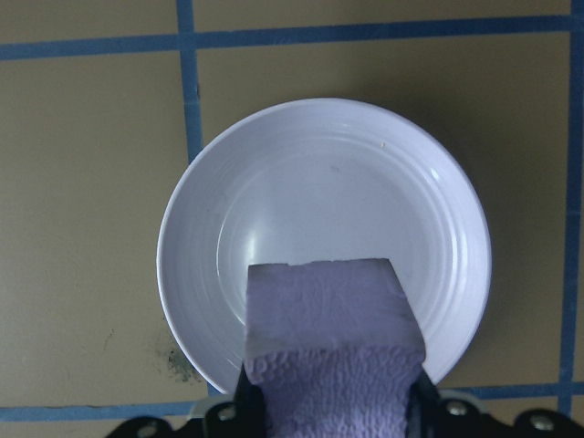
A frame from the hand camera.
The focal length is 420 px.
When the surface at (328, 289) and the surface at (4, 200) are compared by distance to the camera, the closer is the surface at (328, 289).
The 3D distance between the surface at (21, 118) and the surface at (279, 229) comes to 7 inches.
distance from the surface at (443, 71) to the surface at (4, 200) is roughly 11 inches
The actual distance between the surface at (328, 289) and the surface at (223, 154) is close to 5 inches.
Seen from the camera, the surface at (21, 118) lies at a depth of 10 inches.
The camera sees the surface at (462, 168) at a depth of 11 inches.
The estimated depth of the surface at (279, 229) from the camera is 11 inches.
The surface at (443, 71) appears at a camera distance of 10 inches.
